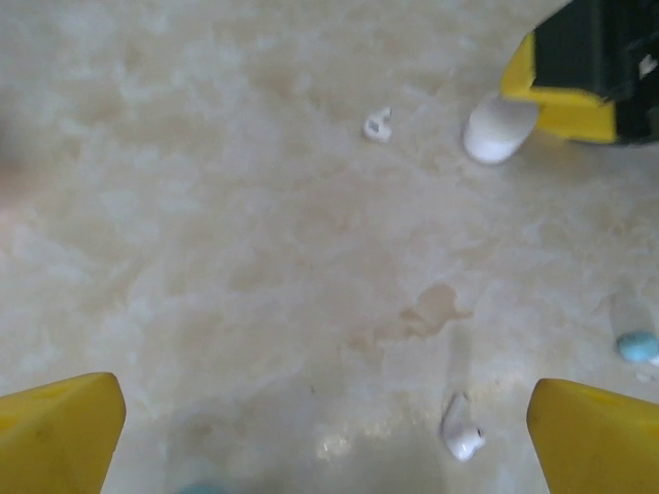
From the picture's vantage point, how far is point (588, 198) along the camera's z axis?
29.5 centimetres

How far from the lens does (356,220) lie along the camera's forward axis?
0.892 feet

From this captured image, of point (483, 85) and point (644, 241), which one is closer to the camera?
point (644, 241)

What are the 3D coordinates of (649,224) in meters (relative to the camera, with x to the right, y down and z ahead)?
(0.235, -0.018, 0.289)

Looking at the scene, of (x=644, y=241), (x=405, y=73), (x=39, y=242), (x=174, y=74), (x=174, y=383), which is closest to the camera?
(x=174, y=383)

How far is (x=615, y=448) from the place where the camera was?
2.66 inches

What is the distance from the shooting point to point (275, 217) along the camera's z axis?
26.8 centimetres

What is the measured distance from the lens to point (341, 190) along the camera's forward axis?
0.923 feet

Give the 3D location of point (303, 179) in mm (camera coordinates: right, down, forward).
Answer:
(-14, -49, 283)

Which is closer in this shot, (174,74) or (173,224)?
(173,224)

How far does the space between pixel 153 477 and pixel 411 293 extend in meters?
0.171

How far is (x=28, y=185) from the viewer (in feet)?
0.868

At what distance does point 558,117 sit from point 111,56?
1.160ft

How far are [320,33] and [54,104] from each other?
0.725 feet

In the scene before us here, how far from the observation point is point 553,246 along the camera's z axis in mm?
274

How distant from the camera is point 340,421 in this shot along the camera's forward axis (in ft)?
0.708

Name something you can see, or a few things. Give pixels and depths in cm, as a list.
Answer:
- white case (499, 128): 28.5 cm
- pale blue bud (638, 347): 23.4 cm
- white bud (462, 428): 20.7 cm

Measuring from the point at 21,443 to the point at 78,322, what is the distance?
18.6 cm
